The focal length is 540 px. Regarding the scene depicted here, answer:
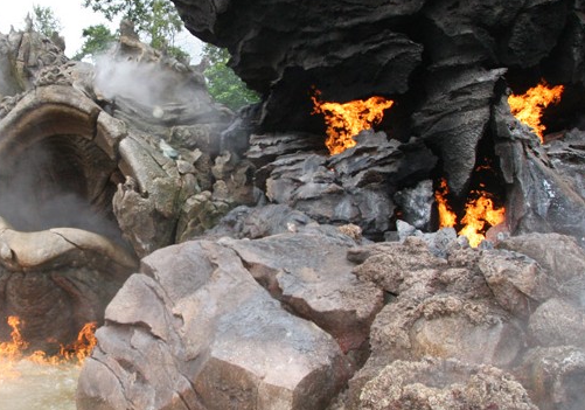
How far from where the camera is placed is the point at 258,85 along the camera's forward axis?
9861 millimetres

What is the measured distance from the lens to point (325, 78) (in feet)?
29.9

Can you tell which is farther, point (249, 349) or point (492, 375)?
point (249, 349)

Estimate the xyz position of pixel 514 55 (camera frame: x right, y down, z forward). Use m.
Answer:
(3.36, -2.34, 8.87)

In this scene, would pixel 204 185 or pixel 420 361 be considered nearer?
pixel 420 361

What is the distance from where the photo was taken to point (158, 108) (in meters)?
9.49

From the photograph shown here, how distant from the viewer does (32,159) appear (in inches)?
331

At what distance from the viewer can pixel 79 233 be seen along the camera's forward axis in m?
7.65

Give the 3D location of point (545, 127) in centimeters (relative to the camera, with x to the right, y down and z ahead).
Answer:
(417, -134, 986)

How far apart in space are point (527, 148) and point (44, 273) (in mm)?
6870

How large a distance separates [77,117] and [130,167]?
129cm

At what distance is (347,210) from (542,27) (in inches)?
169

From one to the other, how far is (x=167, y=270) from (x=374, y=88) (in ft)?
17.9

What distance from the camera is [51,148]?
28.2 ft

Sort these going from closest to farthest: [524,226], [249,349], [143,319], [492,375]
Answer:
1. [492,375]
2. [249,349]
3. [143,319]
4. [524,226]

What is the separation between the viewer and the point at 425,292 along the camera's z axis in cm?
400

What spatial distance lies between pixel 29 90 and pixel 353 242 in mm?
6161

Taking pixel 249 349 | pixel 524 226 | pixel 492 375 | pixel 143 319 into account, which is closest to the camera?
pixel 492 375

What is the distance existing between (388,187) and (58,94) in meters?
5.29

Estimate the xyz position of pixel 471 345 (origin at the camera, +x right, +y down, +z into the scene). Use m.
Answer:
(1.05, 0.83, 3.60)

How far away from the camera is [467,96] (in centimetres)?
834

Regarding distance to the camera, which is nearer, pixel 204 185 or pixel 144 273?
pixel 144 273

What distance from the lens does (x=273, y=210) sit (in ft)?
25.6
